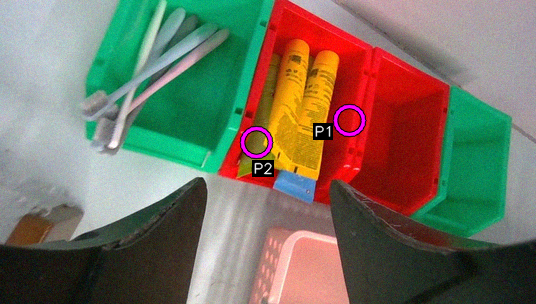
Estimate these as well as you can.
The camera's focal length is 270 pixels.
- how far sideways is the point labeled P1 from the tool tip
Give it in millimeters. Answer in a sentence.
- Lining my fingers up with the point labeled P1 takes a sideways move of 85 millimetres right.
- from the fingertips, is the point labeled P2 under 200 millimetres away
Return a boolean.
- true
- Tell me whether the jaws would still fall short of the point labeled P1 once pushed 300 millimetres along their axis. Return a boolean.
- false
